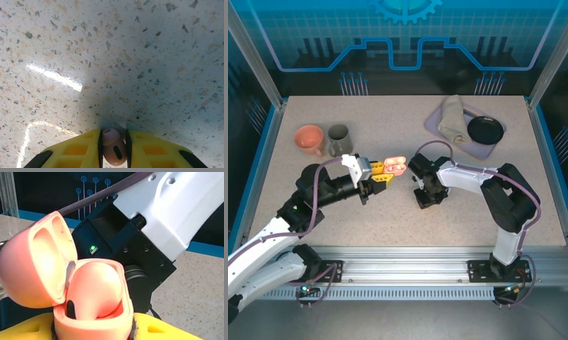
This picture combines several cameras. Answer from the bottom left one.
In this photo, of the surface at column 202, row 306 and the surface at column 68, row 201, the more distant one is the surface at column 68, row 201.
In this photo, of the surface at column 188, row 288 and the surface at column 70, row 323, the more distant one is the surface at column 188, row 288.
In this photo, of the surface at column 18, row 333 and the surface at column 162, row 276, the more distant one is the surface at column 162, row 276.
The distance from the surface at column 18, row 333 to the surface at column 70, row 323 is 0.6 in.
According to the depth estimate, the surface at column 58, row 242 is 3.6 in from the camera.
